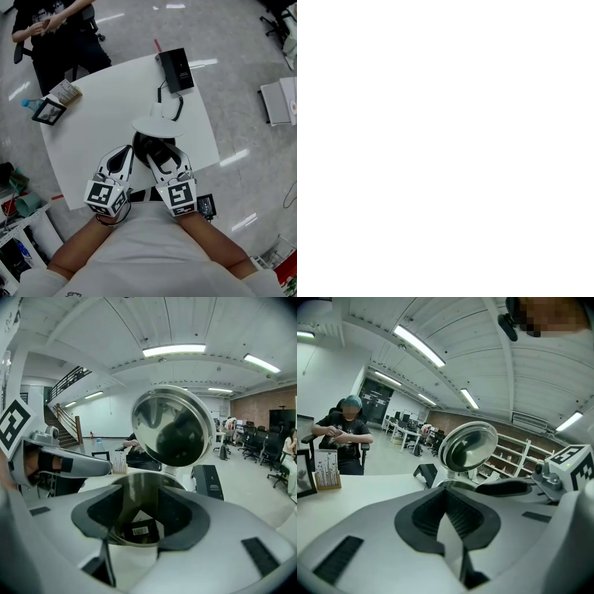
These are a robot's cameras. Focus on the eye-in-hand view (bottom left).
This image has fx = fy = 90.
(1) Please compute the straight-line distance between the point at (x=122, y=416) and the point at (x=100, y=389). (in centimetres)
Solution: I get 188 centimeters.
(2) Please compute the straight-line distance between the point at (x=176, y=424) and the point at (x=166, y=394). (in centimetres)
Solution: I get 4 centimeters.
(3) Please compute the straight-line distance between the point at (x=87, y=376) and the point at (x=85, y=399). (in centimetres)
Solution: I get 215 centimeters.
